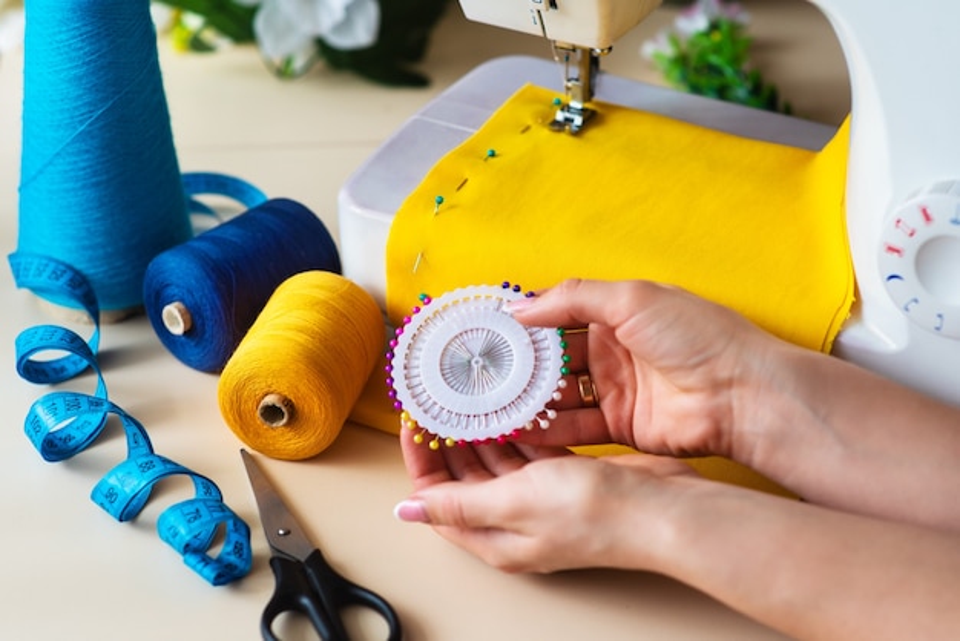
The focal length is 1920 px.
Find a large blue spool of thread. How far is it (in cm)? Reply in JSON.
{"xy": [232, 278], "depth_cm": 90.7}
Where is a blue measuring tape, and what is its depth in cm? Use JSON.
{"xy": [92, 414], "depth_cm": 88.4}
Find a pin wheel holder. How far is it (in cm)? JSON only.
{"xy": [474, 368], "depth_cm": 84.8}
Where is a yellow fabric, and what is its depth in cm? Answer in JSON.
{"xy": [631, 220], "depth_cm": 86.3}
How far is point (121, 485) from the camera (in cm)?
84.4
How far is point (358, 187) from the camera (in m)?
0.89
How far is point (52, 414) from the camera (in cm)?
87.8
